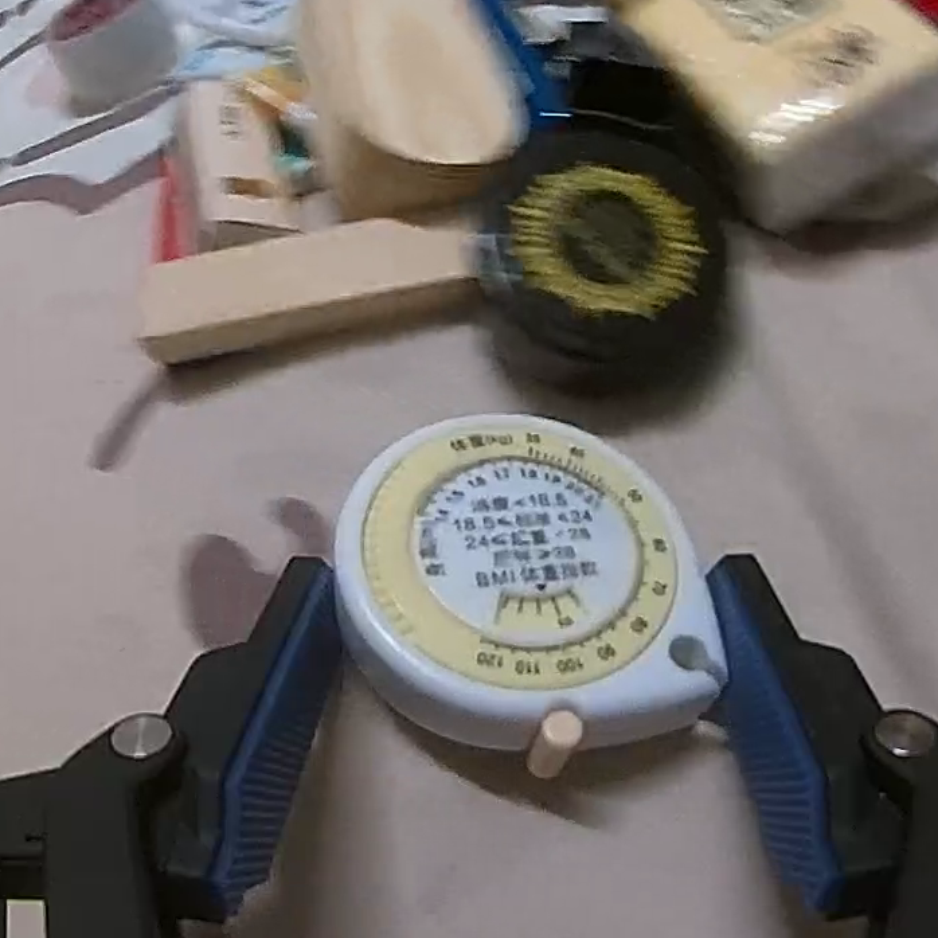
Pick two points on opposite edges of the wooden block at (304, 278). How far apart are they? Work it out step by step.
Real size ≈ 2.1 cm
Edge pixels: (296, 234), (315, 337)
Size in the image = √((315 − 296)² + (337 − 234)²) = 105 px
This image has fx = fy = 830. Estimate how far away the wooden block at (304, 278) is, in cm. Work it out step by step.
Distance = focal length × real size ÷ size in the image = 830 × 2.1 ÷ 105 = 16.6 cm
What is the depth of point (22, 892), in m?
0.061
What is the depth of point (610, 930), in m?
0.096
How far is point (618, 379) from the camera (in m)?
0.144
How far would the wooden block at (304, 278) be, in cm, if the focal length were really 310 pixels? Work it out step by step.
Distance = focal length × real size ÷ size in the image = 310 × 2.1 ÷ 105 = 6.2 cm
